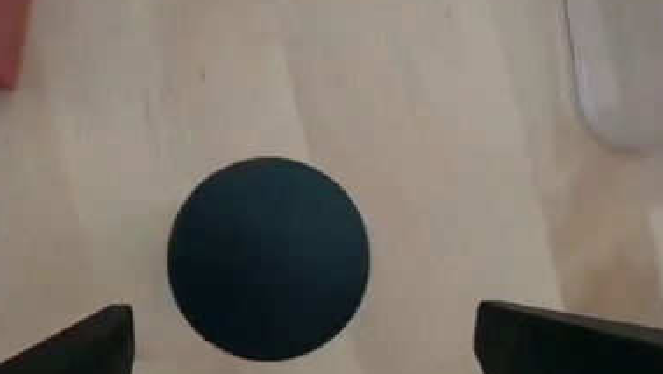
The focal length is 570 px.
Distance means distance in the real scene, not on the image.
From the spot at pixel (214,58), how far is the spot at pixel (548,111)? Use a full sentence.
The Euclidean distance from the spot at pixel (214,58) to the spot at pixel (548,111) measures 14.3 cm.
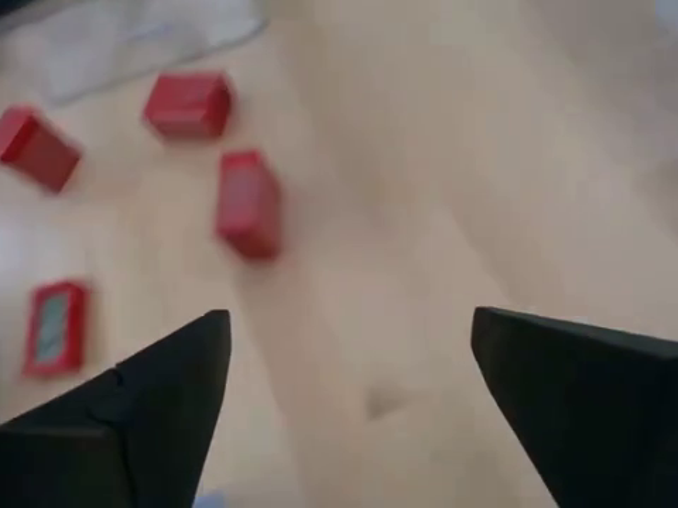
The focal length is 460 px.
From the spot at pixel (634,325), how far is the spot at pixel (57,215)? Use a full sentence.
The Euclidean distance from the spot at pixel (634,325) to the spot at pixel (57,215) measures 39.7 cm.
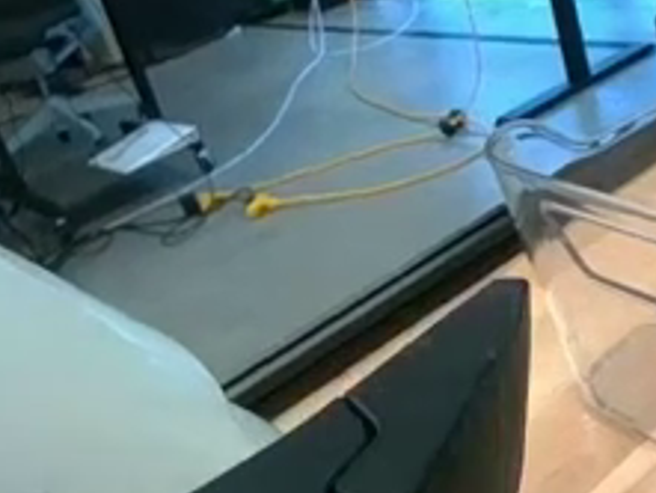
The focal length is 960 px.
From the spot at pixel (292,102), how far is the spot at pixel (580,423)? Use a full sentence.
The Euclidean distance from the spot at pixel (292,102) to the spot at pixel (580,423) measures 376.7 cm.
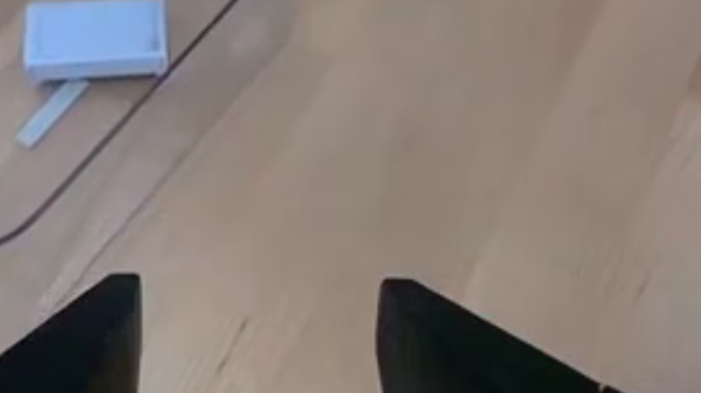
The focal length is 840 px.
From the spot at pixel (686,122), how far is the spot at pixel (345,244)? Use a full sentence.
The Euclidean distance from the spot at pixel (686,122) to the spot at pixel (345,244) measures 16.0 cm.
